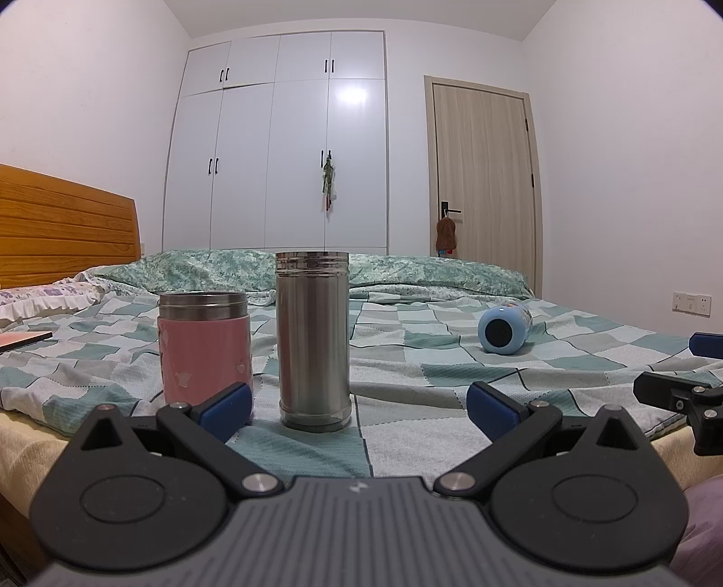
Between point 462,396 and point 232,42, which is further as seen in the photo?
point 232,42

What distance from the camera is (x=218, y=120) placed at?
2147mm

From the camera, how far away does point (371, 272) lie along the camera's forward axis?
1137 millimetres

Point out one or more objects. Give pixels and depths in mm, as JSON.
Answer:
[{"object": "tall steel flask", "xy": [313, 339], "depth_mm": 253}, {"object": "pink cup", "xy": [204, 347], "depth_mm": 231}]

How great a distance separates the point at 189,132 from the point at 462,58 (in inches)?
89.27

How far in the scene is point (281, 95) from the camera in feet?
7.03

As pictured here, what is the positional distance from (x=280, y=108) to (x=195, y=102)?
74.7cm

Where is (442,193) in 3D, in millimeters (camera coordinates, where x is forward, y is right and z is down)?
(2250, 571, -759)

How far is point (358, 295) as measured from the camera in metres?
1.05

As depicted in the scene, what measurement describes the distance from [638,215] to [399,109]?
1.76 m

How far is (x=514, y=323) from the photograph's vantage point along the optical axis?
47.4 cm

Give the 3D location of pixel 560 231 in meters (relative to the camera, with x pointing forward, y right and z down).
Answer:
(2.079, 1.425, -0.493)

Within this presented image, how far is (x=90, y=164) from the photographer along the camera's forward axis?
131.5cm

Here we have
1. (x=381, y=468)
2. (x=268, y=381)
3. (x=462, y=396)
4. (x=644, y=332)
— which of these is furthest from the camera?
(x=644, y=332)

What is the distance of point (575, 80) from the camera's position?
5.170 ft

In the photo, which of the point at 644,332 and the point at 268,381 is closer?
the point at 268,381

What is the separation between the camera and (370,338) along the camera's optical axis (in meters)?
0.58

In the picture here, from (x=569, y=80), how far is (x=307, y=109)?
1.92 metres
